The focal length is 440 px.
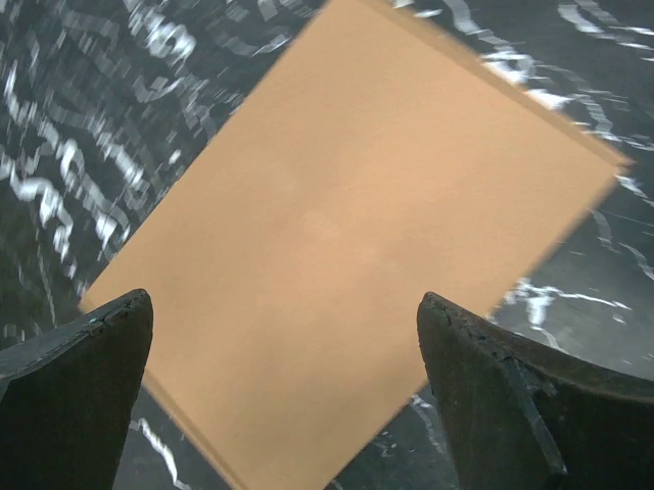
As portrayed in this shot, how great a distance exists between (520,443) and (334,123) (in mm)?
197

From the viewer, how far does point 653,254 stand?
0.271 m

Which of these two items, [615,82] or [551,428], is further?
[615,82]

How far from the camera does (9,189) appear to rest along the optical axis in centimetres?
36.1

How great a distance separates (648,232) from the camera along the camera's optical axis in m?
0.273

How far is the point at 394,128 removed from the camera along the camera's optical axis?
0.243 meters

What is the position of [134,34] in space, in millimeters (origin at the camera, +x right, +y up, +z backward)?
(-161, 176, -356)

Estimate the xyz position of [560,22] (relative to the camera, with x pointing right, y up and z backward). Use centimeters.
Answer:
(15.0, 14.3, -29.6)

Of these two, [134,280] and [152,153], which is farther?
[152,153]

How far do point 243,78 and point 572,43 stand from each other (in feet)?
0.731

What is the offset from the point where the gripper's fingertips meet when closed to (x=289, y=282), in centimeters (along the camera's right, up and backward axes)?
(-0.6, -0.1, -9.5)

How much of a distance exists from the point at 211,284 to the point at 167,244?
3.8 centimetres

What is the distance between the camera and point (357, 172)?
0.799ft

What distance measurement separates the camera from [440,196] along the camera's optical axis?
0.234 metres

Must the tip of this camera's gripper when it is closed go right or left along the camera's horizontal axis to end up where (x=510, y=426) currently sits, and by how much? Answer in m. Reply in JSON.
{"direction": "right", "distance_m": 0.051}

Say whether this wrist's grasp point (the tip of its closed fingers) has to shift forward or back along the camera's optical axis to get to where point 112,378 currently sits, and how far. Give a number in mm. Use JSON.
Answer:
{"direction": "back", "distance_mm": 37}

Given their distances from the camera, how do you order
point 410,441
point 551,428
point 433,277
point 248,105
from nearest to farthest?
point 551,428 → point 433,277 → point 248,105 → point 410,441

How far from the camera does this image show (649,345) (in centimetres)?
26.6

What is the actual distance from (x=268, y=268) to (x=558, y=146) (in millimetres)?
161

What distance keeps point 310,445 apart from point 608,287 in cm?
19.7

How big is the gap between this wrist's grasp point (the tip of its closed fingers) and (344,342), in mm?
95

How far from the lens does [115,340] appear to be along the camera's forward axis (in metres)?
0.114

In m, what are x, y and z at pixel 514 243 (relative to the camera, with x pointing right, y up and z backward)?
(0.092, 0.001, -0.226)

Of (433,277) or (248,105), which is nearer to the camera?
(433,277)

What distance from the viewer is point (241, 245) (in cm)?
25.0

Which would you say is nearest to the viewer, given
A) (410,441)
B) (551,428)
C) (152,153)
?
(551,428)

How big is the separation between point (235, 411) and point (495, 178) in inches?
7.29
